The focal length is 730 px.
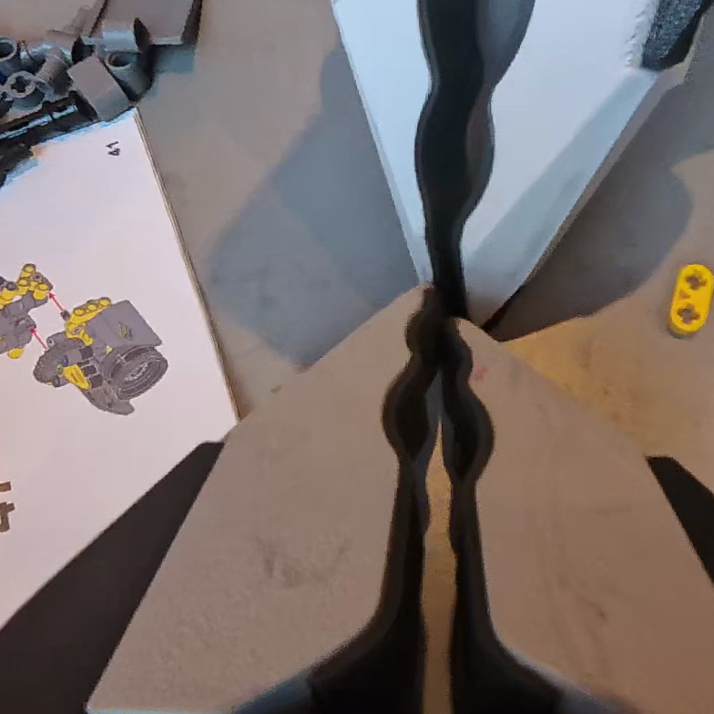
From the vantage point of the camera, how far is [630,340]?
0.504 feet

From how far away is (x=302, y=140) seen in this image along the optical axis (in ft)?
0.587

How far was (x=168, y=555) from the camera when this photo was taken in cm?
8.2

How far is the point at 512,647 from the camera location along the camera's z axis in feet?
0.223

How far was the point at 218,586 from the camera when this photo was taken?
78 millimetres

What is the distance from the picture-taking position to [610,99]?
4.28 inches

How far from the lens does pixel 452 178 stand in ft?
0.470

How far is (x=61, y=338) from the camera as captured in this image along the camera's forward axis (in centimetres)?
17.0

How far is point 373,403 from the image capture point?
0.104m
